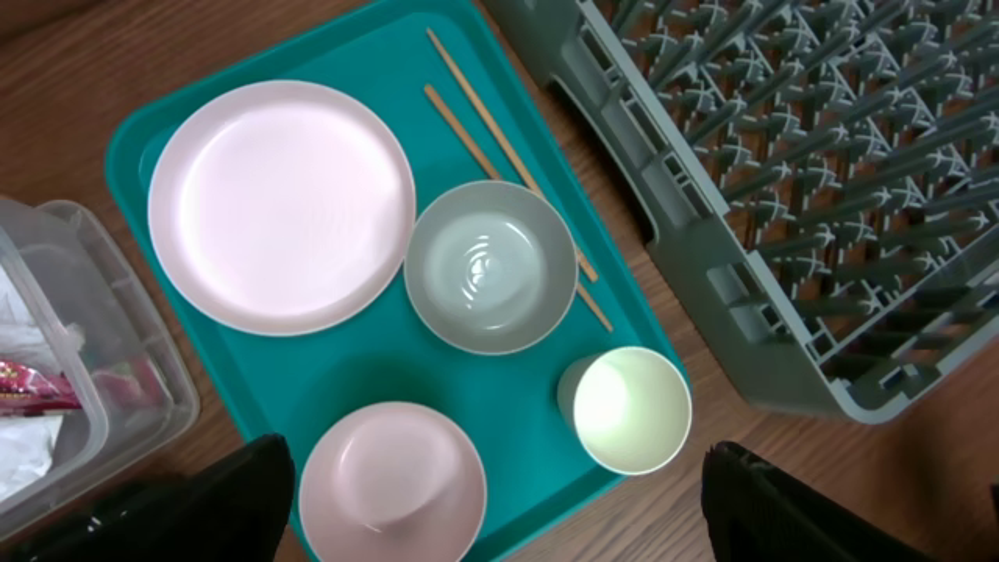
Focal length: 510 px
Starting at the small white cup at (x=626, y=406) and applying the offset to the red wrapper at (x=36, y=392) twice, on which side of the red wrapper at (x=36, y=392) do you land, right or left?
left
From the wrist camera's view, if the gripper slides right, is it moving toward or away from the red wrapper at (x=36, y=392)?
away from
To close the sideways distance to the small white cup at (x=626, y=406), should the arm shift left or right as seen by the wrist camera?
right
